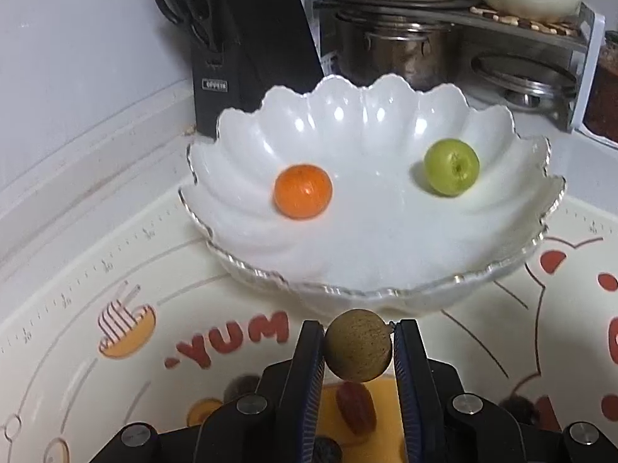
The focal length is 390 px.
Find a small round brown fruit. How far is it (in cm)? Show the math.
Location: (357, 338)
Endpoints: (357, 309), (357, 382)
Apparent size = 382 − 309 = 73 px
True size ≈ 2.3 cm
Distance from the camera = focal length × true size ÷ apparent size = 390 × 2.3 ÷ 73 = 12.3 cm
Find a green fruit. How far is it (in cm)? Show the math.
Location: (452, 162)
Endpoints: (436, 142), (465, 189)
Apparent size = √((465 − 436)² + (189 − 142)²) = 55 px
True size ≈ 4.6 cm
Distance from the camera = focal length × true size ÷ apparent size = 390 × 4.6 ÷ 55 = 32.6 cm
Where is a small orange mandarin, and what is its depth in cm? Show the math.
Location: (301, 193)
Endpoints: (273, 191), (332, 191)
Apparent size = 332 − 273 = 59 px
True size ≈ 4.6 cm
Distance from the camera = focal length × true size ÷ apparent size = 390 × 4.6 ÷ 59 = 30.4 cm
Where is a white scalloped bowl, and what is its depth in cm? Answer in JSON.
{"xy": [392, 244], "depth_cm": 29.4}
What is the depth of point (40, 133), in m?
0.293
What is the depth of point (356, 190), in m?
0.344
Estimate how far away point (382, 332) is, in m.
0.114
